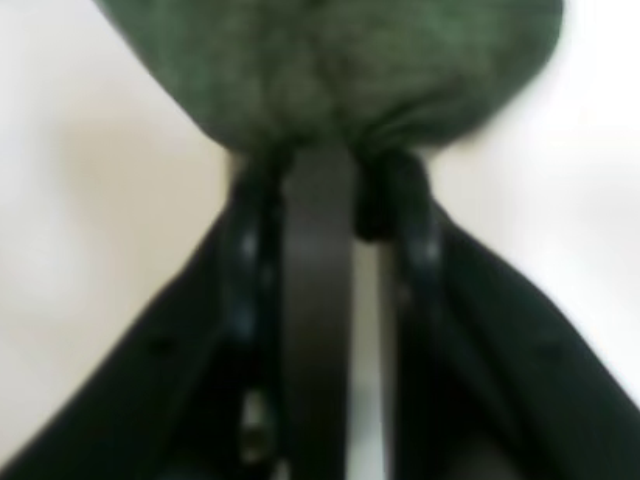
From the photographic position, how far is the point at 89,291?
160mm

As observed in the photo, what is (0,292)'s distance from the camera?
6.32 inches

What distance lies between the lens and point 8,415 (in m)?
0.167

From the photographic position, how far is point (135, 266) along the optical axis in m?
0.158
